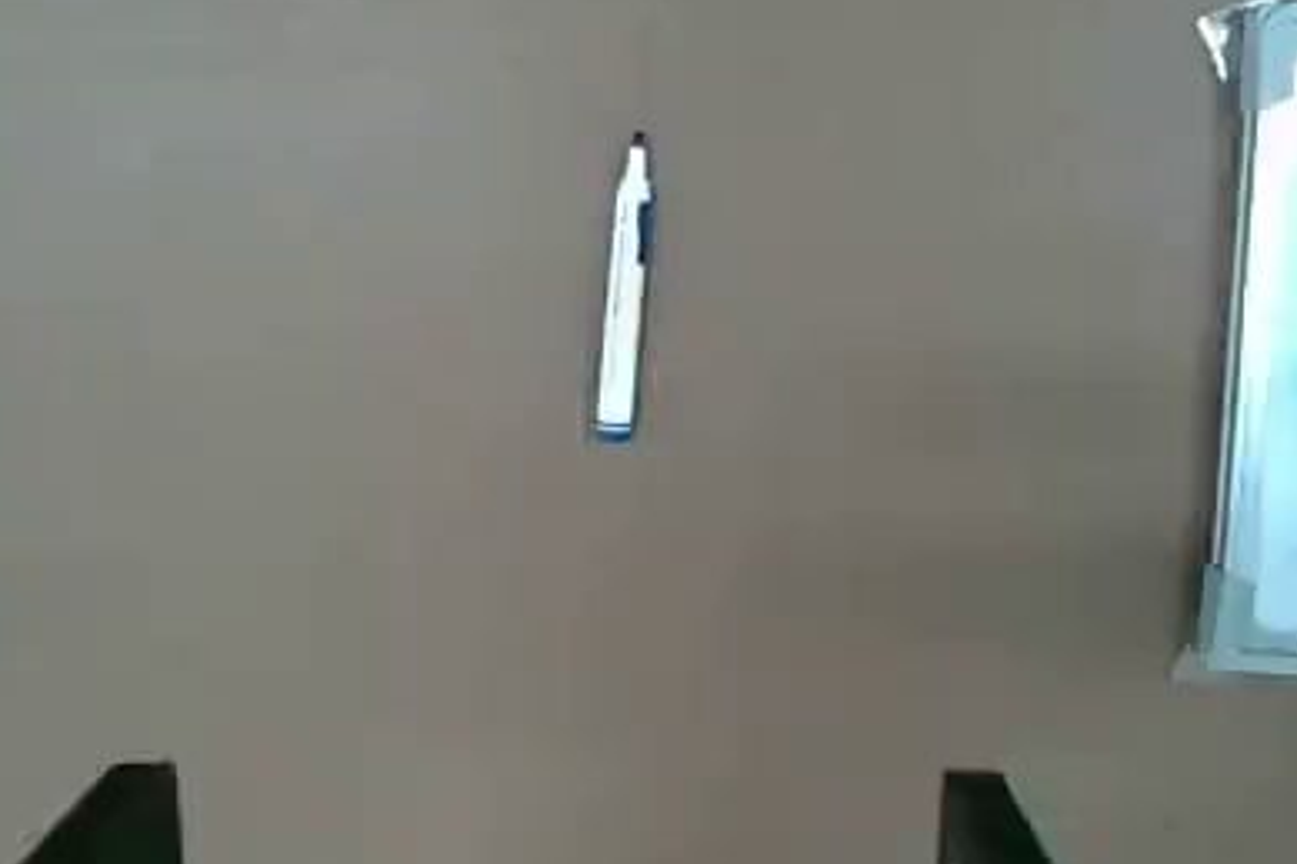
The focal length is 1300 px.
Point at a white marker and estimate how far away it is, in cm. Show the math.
Pixel: (635, 198)
Edge pixels: (612, 438), (639, 136)
Size in the image = √((639 − 612)² + (438 − 136)²) = 303 px
True size ≈ 13.5 cm
Depth = focal length × true size / size in the image = 1300 × 13.5 / 303 = 57.9 cm
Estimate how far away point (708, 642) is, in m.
0.599
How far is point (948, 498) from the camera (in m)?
0.589
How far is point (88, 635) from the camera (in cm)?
60.8
